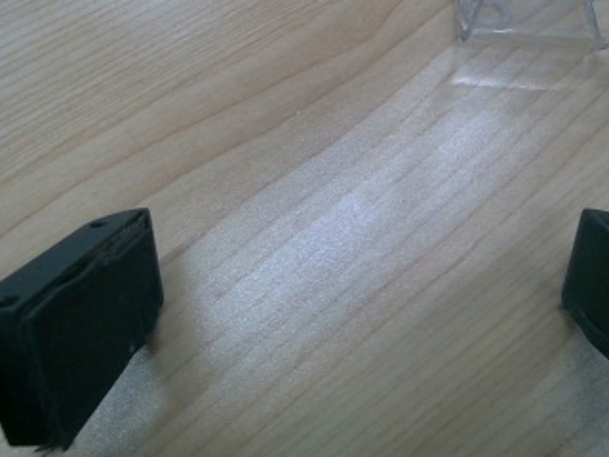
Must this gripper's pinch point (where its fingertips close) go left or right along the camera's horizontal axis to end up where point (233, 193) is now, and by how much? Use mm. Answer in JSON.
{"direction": "left", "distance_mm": 31}

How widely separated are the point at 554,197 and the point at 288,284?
7.2 centimetres

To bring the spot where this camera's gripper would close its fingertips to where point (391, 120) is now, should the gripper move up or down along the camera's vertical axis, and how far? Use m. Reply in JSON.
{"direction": "up", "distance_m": 0.025}

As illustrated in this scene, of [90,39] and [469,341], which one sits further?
[90,39]

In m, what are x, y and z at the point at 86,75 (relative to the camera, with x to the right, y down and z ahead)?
(-0.063, -0.044, 0.124)

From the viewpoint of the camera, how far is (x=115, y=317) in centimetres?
7.3

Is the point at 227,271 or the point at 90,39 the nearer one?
the point at 227,271

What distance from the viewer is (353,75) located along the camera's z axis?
0.120 meters

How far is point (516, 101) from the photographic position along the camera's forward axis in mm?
113

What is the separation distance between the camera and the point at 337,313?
95 mm

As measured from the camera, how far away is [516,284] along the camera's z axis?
0.095m

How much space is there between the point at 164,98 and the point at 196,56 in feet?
0.055

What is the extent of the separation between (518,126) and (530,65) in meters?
0.023

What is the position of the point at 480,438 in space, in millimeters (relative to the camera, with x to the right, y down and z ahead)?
(37, 44, 84)

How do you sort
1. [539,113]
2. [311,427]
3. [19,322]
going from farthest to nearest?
[539,113] > [311,427] > [19,322]

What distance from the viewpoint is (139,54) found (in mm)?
126

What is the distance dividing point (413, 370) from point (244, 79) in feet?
0.298

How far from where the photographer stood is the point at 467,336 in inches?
3.61

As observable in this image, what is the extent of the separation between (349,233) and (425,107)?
4.4 cm

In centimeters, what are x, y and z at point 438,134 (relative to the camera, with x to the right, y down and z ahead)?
(3.7, -2.6, 11.1)

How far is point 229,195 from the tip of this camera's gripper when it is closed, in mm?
33

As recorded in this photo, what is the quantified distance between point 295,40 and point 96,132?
6.3 centimetres

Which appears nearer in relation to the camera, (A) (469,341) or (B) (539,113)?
(A) (469,341)

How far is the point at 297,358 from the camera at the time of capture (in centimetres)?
9.2

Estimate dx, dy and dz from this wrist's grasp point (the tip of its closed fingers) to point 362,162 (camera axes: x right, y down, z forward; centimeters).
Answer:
(0.2, -1.3, 0.2)

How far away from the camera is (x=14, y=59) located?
12.8 centimetres

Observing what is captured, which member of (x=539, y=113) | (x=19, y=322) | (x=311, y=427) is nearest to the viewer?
(x=19, y=322)
